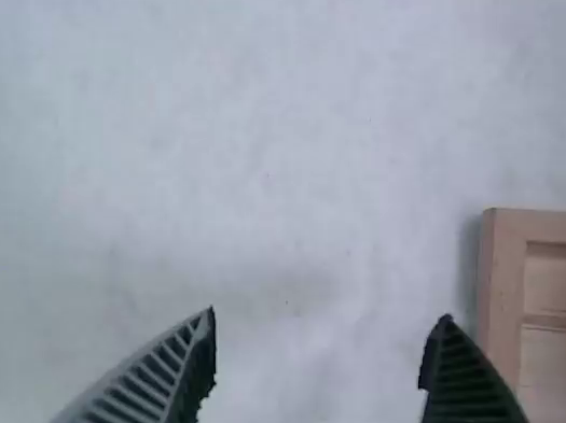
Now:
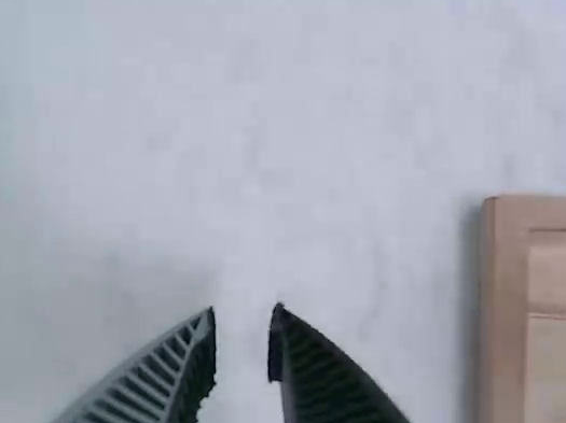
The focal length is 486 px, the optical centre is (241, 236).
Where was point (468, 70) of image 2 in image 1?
[472, 82]
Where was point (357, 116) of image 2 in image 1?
[362, 123]
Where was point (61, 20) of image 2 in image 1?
[70, 15]
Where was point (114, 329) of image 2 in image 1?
[112, 327]
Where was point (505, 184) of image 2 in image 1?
[504, 196]
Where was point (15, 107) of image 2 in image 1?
[19, 99]
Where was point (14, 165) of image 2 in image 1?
[16, 158]
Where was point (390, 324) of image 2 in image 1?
[387, 330]
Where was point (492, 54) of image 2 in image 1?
[496, 67]
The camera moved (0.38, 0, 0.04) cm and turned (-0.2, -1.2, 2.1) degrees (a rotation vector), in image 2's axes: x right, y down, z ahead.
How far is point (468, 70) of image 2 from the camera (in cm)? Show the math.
In image 1: (472, 82)
Lens distortion: small
Without the rotation = (472, 82) rotated by (0.2, 1.2, -2.1) degrees = (479, 70)
Disparity in x = 479 - 468 = 11 px
Pixels from centre = 479 - 241 = 238 px
Depth = (focal length * move right - pixels from centre * move ahead) / disparity = (486 * 0.38 - 238 * 0.04) / 11 = (184.68 - 9.52) / 11 = 175.16 / 11 = 15.9 cm
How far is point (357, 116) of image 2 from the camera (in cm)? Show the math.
In image 1: (362, 123)
Lens distortion: small
Without the rotation = (362, 123) rotated by (0.2, 1.2, -2.1) degrees = (369, 116)
Disparity in x = 369 - 357 = 12 px
Pixels from centre = 369 - 241 = 128 px
Depth = (focal length * move right - pixels from centre * move ahead) / disparity = (486 * 0.38 - 128 * 0.04) / 12 = (184.68 - 5.12) / 12 = 179.56 / 12 = 15.0 cm
